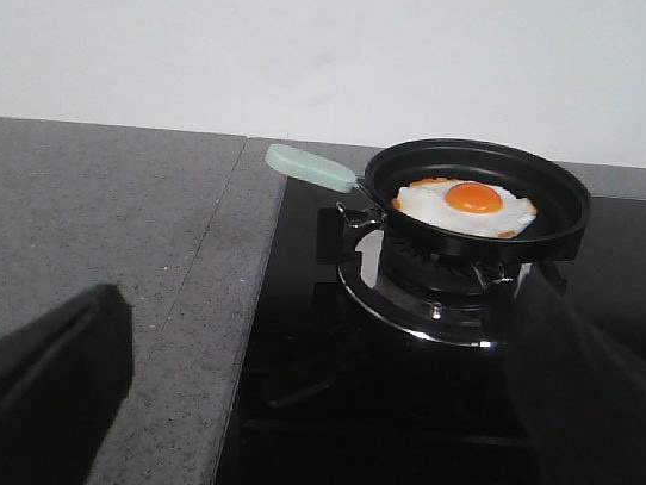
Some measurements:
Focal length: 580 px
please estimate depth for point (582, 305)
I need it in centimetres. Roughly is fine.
46 centimetres
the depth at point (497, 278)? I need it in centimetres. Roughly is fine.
38 centimetres
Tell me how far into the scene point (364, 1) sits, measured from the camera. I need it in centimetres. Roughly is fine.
62 centimetres
